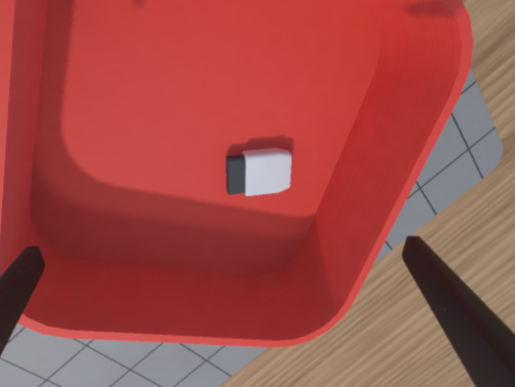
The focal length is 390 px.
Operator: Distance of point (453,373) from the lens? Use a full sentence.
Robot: Relative to the camera, point (453,373) sits at a depth of 36.1cm.
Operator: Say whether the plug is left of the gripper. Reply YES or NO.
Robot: NO
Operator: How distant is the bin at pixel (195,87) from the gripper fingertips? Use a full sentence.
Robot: The straight-line distance between the gripper tips and the bin is 10.2cm.
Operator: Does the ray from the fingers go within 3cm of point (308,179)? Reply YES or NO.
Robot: NO
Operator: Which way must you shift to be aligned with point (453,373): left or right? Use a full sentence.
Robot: Measured against the claw, point (453,373) lies right.
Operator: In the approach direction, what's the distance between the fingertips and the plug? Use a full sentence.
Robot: Looking down the gripper's axis, the fingertips are behind the plug by 9.2cm.
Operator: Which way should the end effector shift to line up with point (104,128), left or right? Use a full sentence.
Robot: Relative to the end effector, point (104,128) falls on the left.
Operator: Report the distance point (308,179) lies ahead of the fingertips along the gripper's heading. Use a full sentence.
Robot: Projected onto the approach axis, the distance from the fingertips to point (308,179) comes to 10.7cm.
